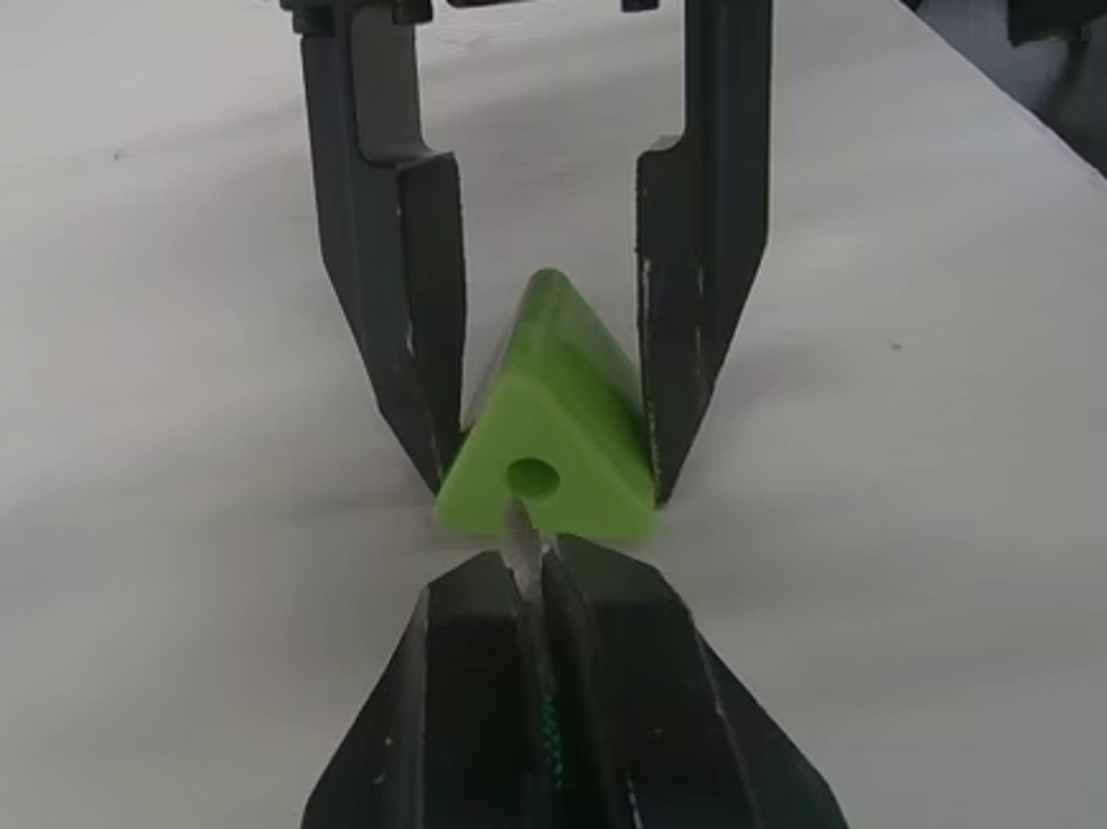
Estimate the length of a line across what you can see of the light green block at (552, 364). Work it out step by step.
Actual size ≈ 3.9 cm
Edges: (543, 529), (558, 272)
Size in pixels = √((558 − 543)² + (529 − 272)²) = 257 px
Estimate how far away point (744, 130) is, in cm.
12.1
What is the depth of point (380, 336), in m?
0.144
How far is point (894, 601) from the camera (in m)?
0.131
